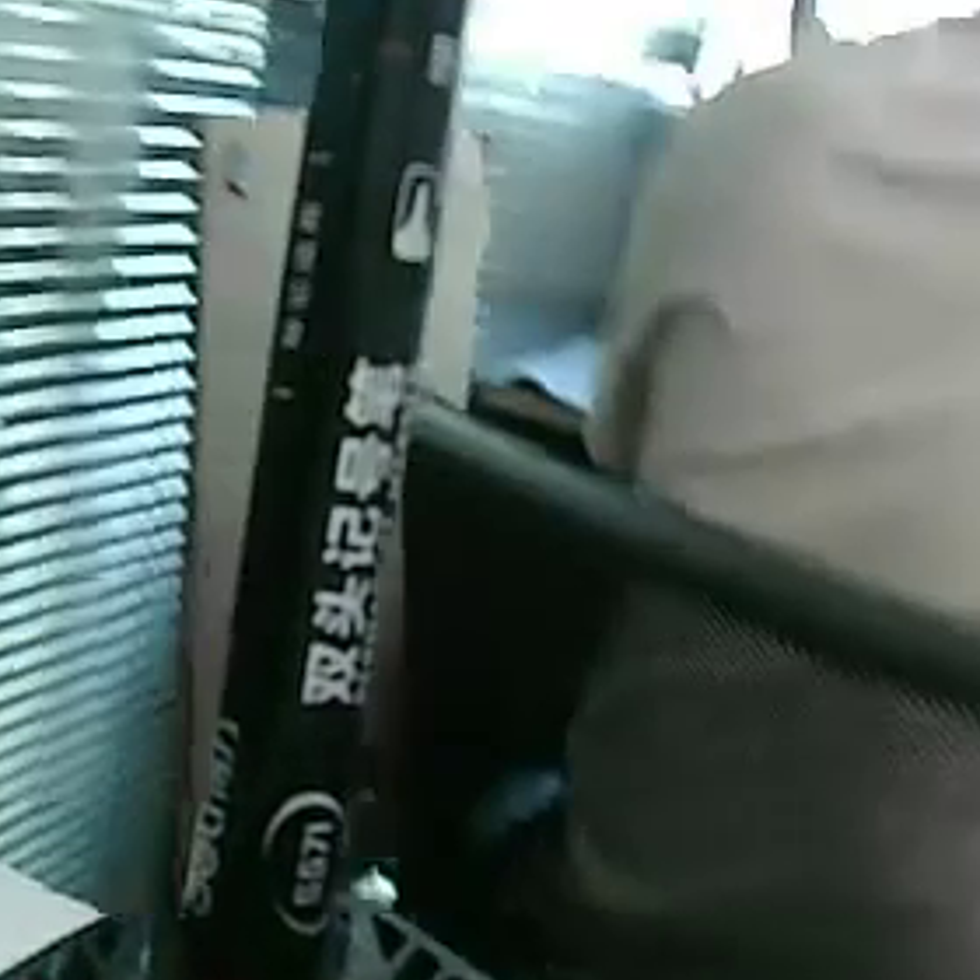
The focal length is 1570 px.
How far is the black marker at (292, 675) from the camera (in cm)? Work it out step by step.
True size: about 1.1 cm
Edge pixels: (230, 665), (364, 687)
Apparent size = sqrt((364 - 230)^2 + (687 - 665)^2) = 136 px
Distance = focal length * true size / apparent size = 1570 * 1.1 / 136 = 12.7 cm
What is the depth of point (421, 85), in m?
0.12
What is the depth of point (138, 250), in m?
1.19
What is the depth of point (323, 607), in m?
0.12
